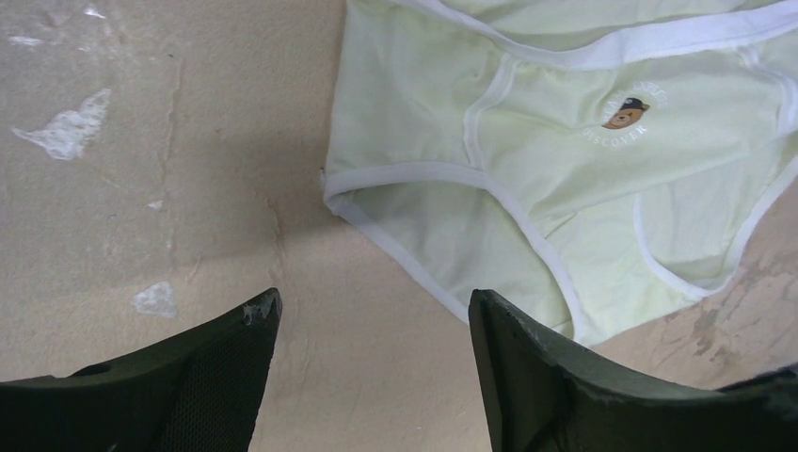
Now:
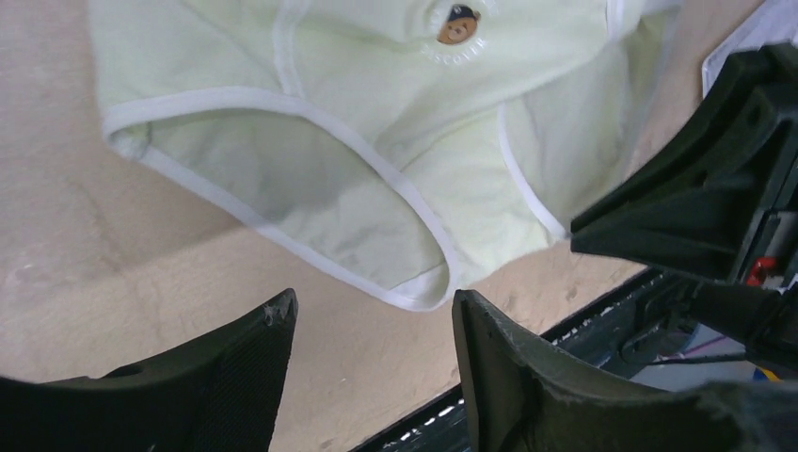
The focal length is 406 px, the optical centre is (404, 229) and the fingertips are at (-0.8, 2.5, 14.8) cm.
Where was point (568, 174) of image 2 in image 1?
[694, 256]
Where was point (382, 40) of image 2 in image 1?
[556, 125]
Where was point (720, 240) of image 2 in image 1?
out of view
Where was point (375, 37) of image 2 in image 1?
[551, 122]
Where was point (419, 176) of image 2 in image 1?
[560, 242]
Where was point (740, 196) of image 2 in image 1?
out of view
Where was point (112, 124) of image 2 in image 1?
[332, 189]
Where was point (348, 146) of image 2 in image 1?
[507, 211]
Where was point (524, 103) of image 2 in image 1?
[670, 183]
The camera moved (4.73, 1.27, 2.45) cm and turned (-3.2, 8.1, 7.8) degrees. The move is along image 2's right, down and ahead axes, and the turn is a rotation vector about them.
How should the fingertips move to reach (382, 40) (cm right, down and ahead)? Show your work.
Match in image 1: (556, 125)
Lens distortion: small
Corrected for the turn = (556, 125) rotated by (3.2, -8.1, -7.8) degrees = (479, 90)
Disparity in x = 479 - 382 = 97 px
Pixels from centre = 479 - 404 = 75 px
Depth = (focal length * move right - pixels from centre * move ahead) / disparity = (406 * 4.73 - 75 * 2.45) / 97 = (1920.38 - 183.75) / 97 = 1736.63 / 97 = 17.9 cm
Right of the camera = (x - centre x) * depth / focal length = (382 - 404) * 17.9 / 406 = -1.0 cm
Down from the camera = (y - centre y) * depth / focal length = (40 - 229) * 17.9 / 406 = -8.3 cm
From the fingertips = (right, down, depth) - fingertips = (-1.0, -8.3, 17.9) - (-0.8, 2.5, 14.8) = (-0.2, -10.8, 3.1) cm
Would closing now pinch that exact spot? no
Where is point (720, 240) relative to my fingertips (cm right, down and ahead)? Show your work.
Match in image 1: out of view, so can't triangulate
Depth by eye ~ 19.7 cm
Right of the camera ~ 15.5 cm
Down from the camera ~ 0.5 cm
From the fingertips = (right, down, depth) - fingertips = (15.5, 0.5, 19.7) - (-0.8, 2.5, 14.8) = (16.3, -2.0, 4.9) cm
Would closing now pinch that exact spot? no
